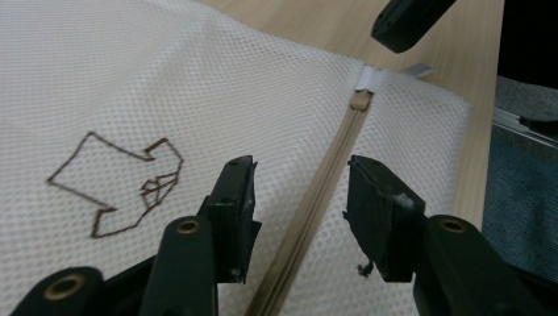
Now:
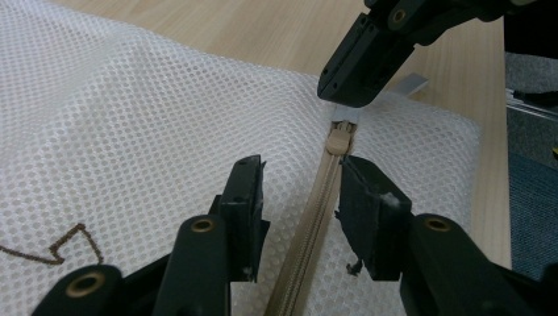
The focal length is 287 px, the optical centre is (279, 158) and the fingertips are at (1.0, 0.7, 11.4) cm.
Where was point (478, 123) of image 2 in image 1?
[469, 100]
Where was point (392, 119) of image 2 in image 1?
[402, 90]
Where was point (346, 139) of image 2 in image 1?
[366, 100]
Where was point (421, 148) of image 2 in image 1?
[422, 113]
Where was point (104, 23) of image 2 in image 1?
[181, 1]
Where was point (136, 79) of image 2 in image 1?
[205, 44]
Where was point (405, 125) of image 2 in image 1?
[412, 96]
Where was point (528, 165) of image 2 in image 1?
[509, 142]
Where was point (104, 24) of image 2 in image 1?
[181, 2]
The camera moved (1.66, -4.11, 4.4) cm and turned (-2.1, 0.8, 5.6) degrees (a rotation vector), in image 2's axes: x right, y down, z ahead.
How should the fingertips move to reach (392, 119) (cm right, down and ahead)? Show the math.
Same point in image 1: (402, 90)
Lens distortion: small
Corrected for the turn = (402, 90) rotated by (2.1, -0.8, -5.6) degrees = (391, 68)
Shift in y = 68 - 119 = -51 px
Pixels from centre = 68 - 158 = -90 px
Depth = (focal length * move down - pixels from centre * move ahead) / shift = (287 * (-4.11) - (-90) * 4.4) / (-51) = (-1179.57 - (-396)) / (-51) = -783.57 / (-51) = 15.4 cm
Right of the camera = (x - centre x) * depth / focal length = (392 - 279) * 15.4 / 287 = 6.1 cm
Down from the camera = (y - centre y) * depth / focal length = (119 - 158) * 15.4 / 287 = -2.1 cm
Offset = (right, down, depth) - fingertips = (6.1, -2.1, 15.4) - (1.0, 0.7, 11.4) = (5.1, -2.8, 4.0) cm
Between the fingers? no
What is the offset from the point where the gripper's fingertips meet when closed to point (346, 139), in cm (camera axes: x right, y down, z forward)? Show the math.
Same point in image 1: (366, 100)
Lens distortion: small
Corrected for the turn = (366, 100) rotated by (2.1, -0.8, -5.6) degrees = (356, 81)
Shift in y = 81 - 139 = -58 px
Pixels from centre = 81 - 158 = -77 px
Depth = (focal length * move down - pixels from centre * move ahead) / shift = (287 * (-4.11) - (-77) * 4.4) / (-58) = (-1179.57 - (-338.8)) / (-58) = -840.77 / (-58) = 14.5 cm
Right of the camera = (x - centre x) * depth / focal length = (346 - 279) * 14.5 / 287 = 3.4 cm
Down from the camera = (y - centre y) * depth / focal length = (139 - 158) * 14.5 / 287 = -1.0 cm
Offset = (right, down, depth) - fingertips = (3.4, -1.0, 14.5) - (1.0, 0.7, 11.4) = (2.4, -1.7, 3.1) cm
Between the fingers? no
